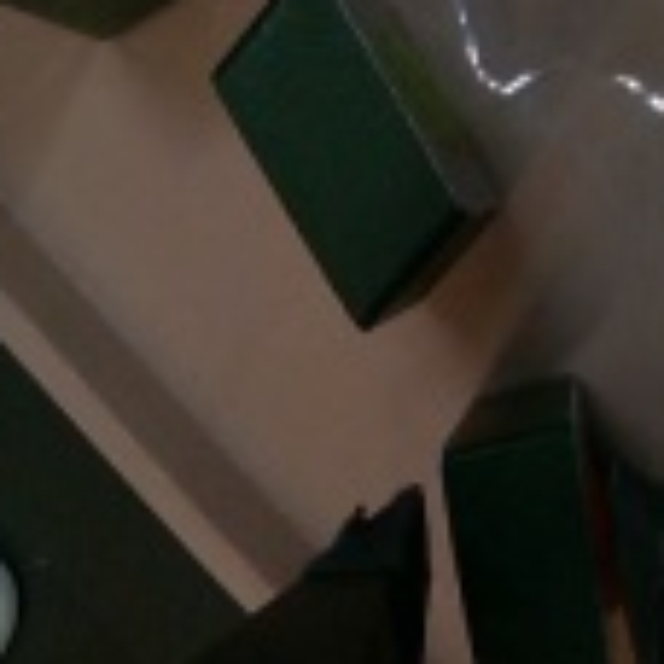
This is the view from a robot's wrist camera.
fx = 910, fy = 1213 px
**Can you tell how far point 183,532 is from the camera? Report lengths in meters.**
Roughly 0.192 m from the viewpoint.

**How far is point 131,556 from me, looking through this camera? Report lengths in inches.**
Approximately 8.1 in.

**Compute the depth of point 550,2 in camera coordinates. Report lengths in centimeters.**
Somewhere near 17.2 cm.

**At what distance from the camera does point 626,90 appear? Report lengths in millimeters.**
Depth: 168 mm.

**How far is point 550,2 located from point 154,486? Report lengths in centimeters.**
Around 10.7 cm.

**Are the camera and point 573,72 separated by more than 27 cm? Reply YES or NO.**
NO

